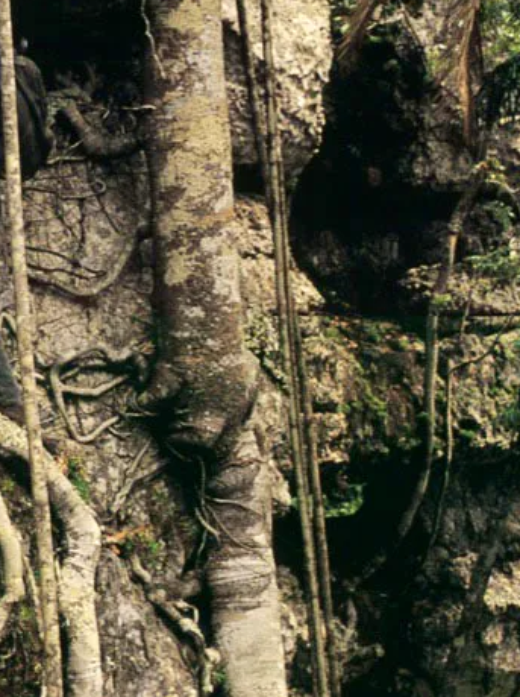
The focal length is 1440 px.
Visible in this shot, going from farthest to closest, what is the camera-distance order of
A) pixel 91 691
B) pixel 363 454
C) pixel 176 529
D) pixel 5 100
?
pixel 363 454 → pixel 176 529 → pixel 91 691 → pixel 5 100

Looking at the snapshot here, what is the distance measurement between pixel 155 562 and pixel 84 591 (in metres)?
0.87

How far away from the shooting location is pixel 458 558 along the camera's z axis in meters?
9.55

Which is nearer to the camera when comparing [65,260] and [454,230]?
[65,260]

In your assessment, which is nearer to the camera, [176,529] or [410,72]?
[176,529]

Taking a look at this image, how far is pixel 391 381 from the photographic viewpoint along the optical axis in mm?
9221

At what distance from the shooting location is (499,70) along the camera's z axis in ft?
27.0

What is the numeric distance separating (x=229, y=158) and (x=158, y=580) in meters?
2.19

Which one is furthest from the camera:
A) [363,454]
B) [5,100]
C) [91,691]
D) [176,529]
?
[363,454]

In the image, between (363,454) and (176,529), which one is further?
(363,454)

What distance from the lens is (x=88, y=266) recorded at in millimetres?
7413

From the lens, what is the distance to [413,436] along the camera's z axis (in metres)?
9.15

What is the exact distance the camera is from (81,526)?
21.2 ft

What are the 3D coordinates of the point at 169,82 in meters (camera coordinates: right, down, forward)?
(-0.46, -1.35, 7.43)

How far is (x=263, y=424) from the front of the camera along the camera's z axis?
305 inches

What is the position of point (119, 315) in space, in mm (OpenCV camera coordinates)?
(-728, -172, 7443)

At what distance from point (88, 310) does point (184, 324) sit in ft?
1.63

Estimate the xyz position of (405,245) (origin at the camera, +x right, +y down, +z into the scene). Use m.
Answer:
(0.98, -0.69, 9.81)

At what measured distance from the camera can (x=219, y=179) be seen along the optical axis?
7.43m

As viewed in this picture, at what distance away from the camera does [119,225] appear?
24.7 ft

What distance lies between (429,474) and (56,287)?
10.3 ft

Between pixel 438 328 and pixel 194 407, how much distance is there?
2.76 metres

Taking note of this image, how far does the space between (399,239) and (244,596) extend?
3.35 m
